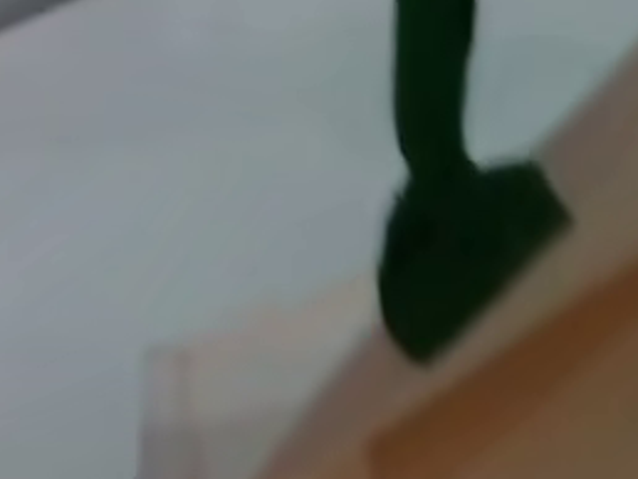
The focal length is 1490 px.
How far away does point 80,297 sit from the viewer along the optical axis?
0.580 meters

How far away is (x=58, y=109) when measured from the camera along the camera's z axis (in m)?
0.706

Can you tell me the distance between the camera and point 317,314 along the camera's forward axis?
0.529 m

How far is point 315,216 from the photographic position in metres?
0.577

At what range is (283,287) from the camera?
1.797 ft

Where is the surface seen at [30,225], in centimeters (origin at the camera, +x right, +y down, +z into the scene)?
(-11.8, -0.5, 63.1)

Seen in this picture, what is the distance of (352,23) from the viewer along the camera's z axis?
2.272 ft

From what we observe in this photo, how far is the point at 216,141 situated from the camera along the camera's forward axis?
644 mm

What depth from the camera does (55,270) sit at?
1.972 feet

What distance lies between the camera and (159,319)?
55.4cm

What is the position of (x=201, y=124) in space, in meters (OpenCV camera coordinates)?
(-0.051, -0.050, 0.659)

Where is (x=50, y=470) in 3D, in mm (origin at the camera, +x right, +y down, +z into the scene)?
(-88, 77, 506)
